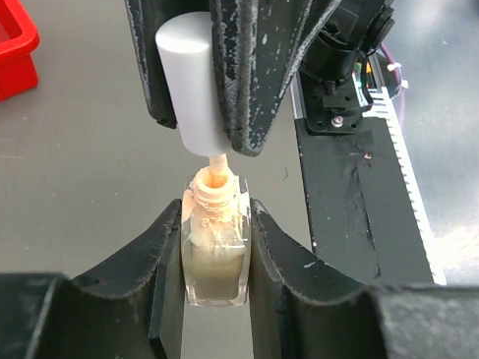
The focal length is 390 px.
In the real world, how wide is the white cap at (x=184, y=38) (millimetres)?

10 millimeters

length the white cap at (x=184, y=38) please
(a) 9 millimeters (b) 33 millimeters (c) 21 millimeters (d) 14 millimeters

b

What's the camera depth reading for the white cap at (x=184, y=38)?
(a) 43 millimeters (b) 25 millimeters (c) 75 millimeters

c

